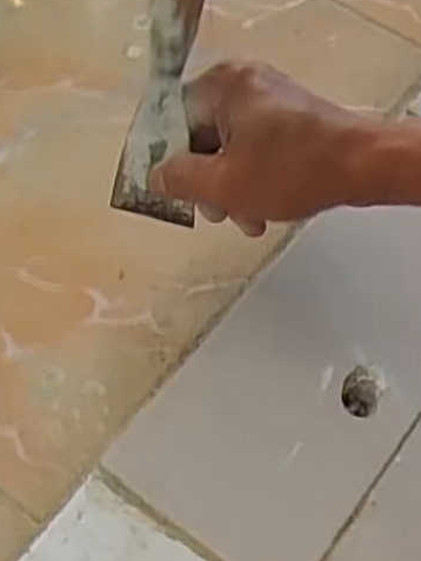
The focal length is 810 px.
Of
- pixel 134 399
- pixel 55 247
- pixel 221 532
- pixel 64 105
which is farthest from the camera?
pixel 64 105

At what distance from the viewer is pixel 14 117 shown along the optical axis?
54.7 centimetres

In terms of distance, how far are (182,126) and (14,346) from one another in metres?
0.15

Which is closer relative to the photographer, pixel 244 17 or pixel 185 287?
pixel 185 287

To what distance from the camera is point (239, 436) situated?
41.7 centimetres

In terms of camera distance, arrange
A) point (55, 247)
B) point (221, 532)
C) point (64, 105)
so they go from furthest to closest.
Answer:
point (64, 105)
point (55, 247)
point (221, 532)

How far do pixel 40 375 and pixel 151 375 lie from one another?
60 mm

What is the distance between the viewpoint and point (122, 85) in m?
0.56

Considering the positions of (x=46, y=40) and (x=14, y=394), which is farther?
(x=46, y=40)

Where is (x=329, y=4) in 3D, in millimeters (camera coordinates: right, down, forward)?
(87, -200, 590)

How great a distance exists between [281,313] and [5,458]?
16.4cm

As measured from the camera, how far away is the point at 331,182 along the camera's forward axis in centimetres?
38.0

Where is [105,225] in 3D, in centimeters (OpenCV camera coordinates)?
(-6.3, -3.3, 50.3)

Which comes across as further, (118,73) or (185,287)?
(118,73)

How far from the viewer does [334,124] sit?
38.7cm

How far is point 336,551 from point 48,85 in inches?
14.06

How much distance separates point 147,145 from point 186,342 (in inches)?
4.39

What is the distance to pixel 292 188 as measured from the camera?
15.19 inches

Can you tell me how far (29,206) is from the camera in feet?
1.67

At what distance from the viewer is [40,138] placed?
534 mm

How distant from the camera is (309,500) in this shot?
1.316 ft

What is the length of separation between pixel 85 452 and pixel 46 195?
168 mm

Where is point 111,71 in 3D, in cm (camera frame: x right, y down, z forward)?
(-6.7, -14.3, 56.6)
